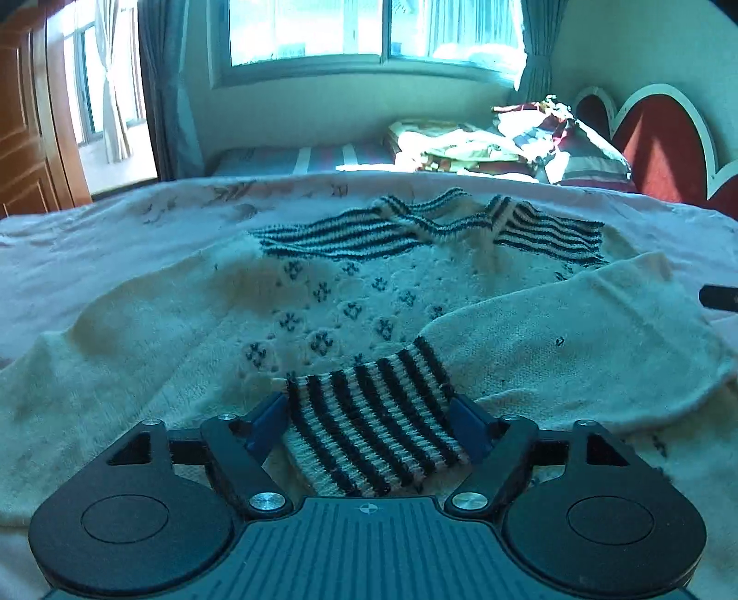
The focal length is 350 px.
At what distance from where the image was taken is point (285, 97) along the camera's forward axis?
4.775 ft

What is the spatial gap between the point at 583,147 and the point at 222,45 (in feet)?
5.90

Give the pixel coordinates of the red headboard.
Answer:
(659, 147)

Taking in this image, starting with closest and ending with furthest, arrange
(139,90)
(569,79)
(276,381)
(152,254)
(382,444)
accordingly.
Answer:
(382,444) → (276,381) → (152,254) → (569,79) → (139,90)

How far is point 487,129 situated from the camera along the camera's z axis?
1.59 metres

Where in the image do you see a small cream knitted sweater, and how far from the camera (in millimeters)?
(322, 295), 210 millimeters

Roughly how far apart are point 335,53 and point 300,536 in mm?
2025

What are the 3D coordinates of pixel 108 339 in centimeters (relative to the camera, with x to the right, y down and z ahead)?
(-17.1, 1.3, 17.9)

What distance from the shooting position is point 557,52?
1270mm

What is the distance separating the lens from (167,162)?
1.41 metres

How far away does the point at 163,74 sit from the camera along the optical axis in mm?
1111

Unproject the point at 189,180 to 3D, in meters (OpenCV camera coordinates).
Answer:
(-0.219, -0.170, 0.357)

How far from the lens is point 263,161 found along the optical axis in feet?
4.56

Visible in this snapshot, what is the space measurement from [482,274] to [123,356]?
243 millimetres

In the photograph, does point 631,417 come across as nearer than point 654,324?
Yes

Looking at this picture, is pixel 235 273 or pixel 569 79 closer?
pixel 235 273

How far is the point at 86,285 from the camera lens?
0.23 m

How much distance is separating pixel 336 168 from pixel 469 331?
4.216ft

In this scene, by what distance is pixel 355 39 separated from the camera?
139.7cm
